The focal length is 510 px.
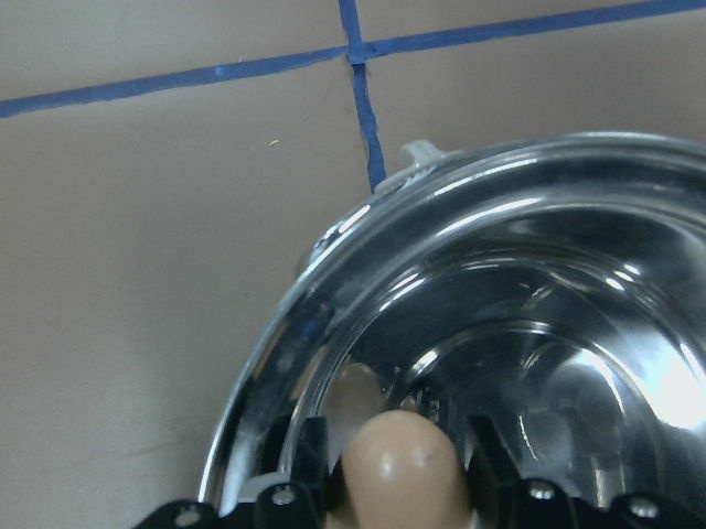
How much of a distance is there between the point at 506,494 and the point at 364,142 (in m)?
0.210

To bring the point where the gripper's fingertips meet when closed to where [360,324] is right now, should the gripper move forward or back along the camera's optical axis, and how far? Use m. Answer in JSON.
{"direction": "forward", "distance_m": 0.028}

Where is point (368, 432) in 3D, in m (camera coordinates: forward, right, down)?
(0.142, 0.003, 0.047)

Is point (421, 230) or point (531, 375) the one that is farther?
point (531, 375)

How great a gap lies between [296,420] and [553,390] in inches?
5.56

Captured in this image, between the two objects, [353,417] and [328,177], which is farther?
[328,177]

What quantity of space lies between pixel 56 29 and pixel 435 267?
25.4 cm

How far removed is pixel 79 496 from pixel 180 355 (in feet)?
0.280

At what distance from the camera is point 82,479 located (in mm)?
259

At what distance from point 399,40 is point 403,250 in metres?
0.182

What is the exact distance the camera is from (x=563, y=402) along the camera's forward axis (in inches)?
9.62

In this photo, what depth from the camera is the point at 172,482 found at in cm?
26.1

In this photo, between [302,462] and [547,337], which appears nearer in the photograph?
[302,462]

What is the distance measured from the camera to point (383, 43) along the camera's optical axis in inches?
11.53

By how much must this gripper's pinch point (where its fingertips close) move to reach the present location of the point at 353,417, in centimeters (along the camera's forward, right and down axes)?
(5.1, -1.4, 0.5)

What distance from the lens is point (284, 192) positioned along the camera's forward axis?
0.922 feet

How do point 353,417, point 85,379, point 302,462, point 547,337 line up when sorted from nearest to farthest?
1. point 302,462
2. point 353,417
3. point 547,337
4. point 85,379

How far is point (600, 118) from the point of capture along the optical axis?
0.293 meters

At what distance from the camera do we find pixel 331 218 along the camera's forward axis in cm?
28.0

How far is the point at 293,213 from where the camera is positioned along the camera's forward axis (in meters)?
0.280

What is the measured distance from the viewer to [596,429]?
244mm

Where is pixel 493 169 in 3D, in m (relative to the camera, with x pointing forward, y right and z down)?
(0.155, 0.041, -0.029)

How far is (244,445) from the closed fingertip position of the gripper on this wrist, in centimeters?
4.7

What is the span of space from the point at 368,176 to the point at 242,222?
0.243 ft

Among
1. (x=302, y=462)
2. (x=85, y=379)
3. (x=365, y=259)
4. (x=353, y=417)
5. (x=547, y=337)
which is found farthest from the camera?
(x=85, y=379)

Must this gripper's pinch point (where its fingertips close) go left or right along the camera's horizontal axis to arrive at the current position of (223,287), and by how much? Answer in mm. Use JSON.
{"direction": "left", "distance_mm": 84}

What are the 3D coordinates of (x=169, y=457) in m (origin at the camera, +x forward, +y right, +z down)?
(0.262, -0.097, 0.100)
